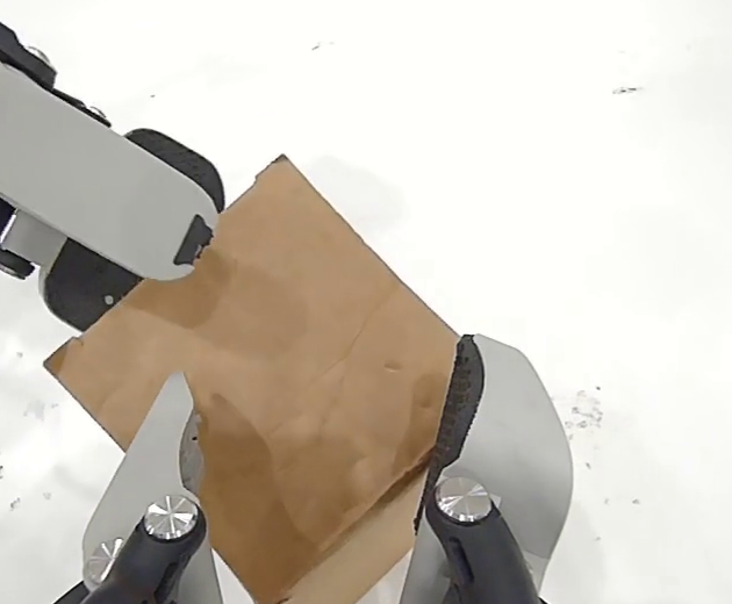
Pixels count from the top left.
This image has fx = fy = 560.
The distance between the lens and the carton seen at (301, 356) is 0.129m.
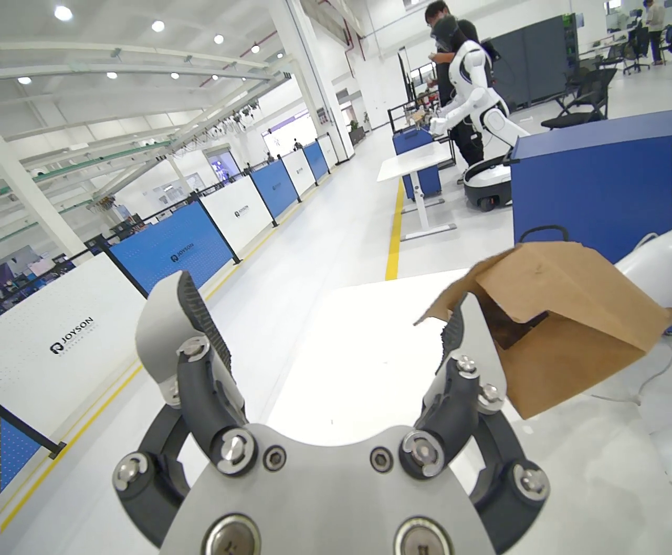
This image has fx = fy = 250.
The distance between the lens and the carton seen at (556, 326) is 0.139m.
